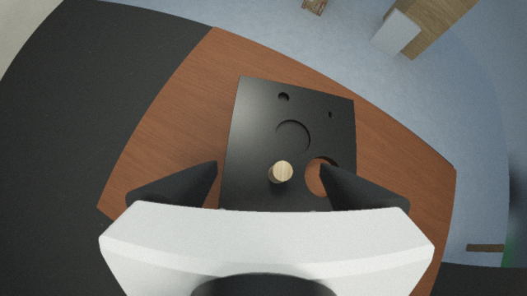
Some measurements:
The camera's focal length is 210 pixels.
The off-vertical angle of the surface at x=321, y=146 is 90°.
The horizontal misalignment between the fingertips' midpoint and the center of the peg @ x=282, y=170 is 25 mm.
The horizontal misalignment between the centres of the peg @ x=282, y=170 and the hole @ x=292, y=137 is 50 mm.
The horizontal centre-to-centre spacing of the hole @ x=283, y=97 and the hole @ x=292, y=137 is 55 mm.
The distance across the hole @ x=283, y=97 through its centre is 15 mm.
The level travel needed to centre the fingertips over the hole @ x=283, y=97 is 111 mm.
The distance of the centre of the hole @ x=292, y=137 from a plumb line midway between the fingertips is 68 mm.
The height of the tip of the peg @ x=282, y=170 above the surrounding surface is 25 mm.
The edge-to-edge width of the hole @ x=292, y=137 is 46 mm.
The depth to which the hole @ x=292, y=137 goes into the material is 5 mm.
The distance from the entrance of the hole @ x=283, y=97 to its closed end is 9 mm.
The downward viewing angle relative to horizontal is 72°.
